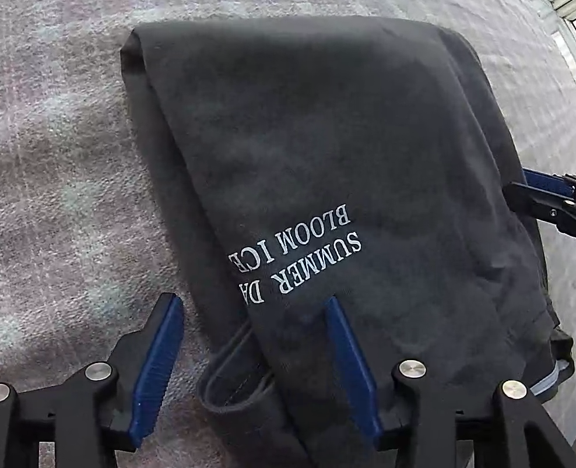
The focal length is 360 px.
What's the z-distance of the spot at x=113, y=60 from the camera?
13.7 cm
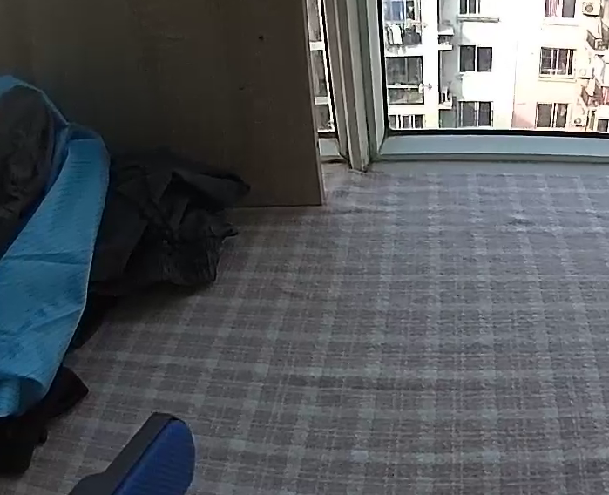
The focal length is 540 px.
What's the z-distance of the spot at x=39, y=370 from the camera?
43.1 cm
